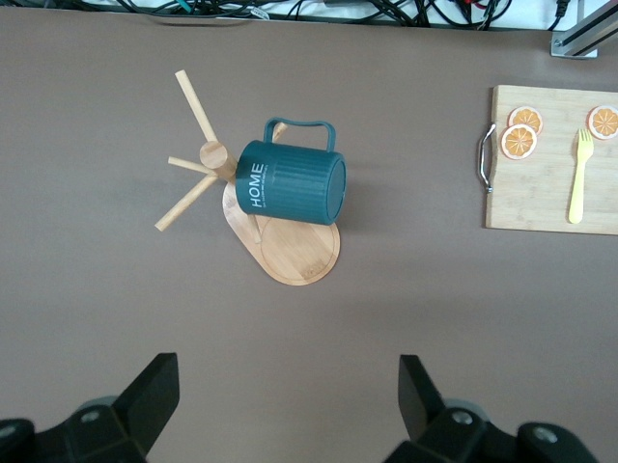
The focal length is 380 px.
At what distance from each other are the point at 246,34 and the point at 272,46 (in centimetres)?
4.7

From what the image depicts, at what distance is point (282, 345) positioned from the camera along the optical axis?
621mm

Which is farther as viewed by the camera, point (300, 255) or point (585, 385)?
point (585, 385)

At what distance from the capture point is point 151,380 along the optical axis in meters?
0.128

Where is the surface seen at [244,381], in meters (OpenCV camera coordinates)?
(-0.112, 0.242, 0.620)

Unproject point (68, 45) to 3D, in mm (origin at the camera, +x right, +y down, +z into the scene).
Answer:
(-390, -304, 594)

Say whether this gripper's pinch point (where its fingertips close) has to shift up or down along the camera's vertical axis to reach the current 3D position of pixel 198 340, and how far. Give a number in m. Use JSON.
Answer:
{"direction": "down", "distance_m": 0.110}

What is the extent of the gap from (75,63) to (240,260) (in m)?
0.413

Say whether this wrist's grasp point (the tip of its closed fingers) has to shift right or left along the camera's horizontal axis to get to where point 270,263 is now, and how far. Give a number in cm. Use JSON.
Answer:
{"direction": "left", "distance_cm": 5.6}

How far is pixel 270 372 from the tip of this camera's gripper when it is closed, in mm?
490

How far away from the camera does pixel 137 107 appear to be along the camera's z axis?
0.602 metres

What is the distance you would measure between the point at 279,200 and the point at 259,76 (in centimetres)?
33.3

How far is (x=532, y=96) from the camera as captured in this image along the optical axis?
24.31 inches

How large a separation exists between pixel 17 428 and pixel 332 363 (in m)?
0.561

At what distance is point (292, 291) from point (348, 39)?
0.429m

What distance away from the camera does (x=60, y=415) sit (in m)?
0.605

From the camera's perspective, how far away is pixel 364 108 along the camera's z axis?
2.036 ft

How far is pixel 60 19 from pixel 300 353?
664 mm

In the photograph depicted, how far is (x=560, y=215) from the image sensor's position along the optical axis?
625 mm

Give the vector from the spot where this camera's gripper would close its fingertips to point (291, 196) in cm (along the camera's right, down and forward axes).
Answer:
(-1.0, -10.1, 20.1)

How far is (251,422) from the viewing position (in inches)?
24.47

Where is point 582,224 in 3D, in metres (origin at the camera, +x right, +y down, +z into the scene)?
(0.458, -0.019, 0.627)

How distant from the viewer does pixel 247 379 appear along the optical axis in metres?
0.620
